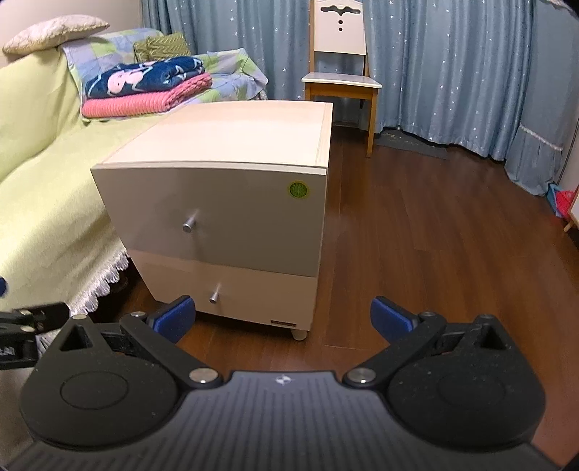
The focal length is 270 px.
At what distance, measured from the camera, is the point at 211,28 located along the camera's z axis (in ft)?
3.92

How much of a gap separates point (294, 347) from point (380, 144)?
1.35 metres

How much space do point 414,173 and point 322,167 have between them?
1.17 meters

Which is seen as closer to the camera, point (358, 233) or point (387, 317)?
point (387, 317)

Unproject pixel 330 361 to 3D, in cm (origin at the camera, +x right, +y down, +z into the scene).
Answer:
(10.6, 29.8, 57.7)

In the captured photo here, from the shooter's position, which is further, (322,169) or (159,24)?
(159,24)

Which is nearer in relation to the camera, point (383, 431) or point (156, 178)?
point (383, 431)

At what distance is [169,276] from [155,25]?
1743 millimetres

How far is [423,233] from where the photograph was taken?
93.0cm

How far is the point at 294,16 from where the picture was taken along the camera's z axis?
1077 mm

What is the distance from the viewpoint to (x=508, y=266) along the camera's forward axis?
77.5 cm

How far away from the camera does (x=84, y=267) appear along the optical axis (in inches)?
19.18

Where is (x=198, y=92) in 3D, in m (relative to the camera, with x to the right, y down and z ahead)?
(-0.346, -0.563, 0.947)

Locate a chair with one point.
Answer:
[340, 79]

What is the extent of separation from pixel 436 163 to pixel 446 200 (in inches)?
16.38

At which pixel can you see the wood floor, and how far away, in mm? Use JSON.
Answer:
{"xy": [434, 236], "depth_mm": 916}

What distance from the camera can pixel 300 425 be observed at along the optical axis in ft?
0.13

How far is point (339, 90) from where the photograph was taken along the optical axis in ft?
3.80

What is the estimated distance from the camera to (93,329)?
0.07 m
